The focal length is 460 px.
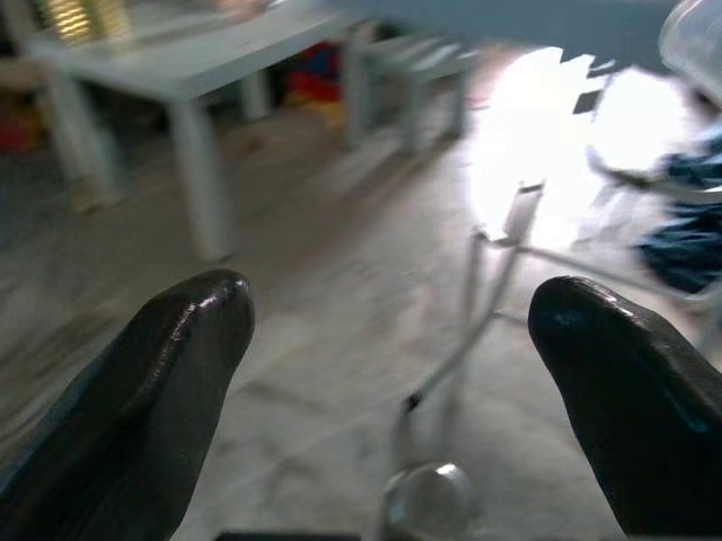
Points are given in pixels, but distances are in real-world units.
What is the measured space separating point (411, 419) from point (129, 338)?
84.5cm

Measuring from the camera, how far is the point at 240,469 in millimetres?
815

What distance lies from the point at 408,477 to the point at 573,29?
72.8 cm

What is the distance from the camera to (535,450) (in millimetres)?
829

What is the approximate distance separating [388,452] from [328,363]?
0.21 metres

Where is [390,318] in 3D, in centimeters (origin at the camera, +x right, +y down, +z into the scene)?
(5.7, 10.6, 101.2)

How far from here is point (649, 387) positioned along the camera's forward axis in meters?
0.07

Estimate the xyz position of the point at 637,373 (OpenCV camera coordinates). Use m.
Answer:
(0.041, 0.016, 0.069)

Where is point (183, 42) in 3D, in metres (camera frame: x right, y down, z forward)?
(-0.393, -0.494, 0.988)

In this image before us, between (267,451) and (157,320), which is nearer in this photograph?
(157,320)

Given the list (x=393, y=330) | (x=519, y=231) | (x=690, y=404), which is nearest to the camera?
(x=690, y=404)

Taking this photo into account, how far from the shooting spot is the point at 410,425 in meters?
0.85

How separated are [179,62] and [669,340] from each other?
1028 millimetres

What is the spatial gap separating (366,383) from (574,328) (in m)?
0.84

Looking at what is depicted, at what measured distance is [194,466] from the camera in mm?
76

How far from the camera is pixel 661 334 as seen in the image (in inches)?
2.81

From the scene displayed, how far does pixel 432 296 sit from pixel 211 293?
99.4 centimetres

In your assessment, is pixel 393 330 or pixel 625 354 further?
pixel 393 330

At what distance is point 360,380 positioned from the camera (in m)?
0.91

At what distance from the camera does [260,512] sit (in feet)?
2.56

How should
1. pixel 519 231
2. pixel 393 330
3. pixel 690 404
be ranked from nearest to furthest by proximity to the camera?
pixel 690 404
pixel 519 231
pixel 393 330

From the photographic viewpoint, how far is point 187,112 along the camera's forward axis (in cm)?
90.0

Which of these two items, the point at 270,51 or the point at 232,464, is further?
the point at 270,51
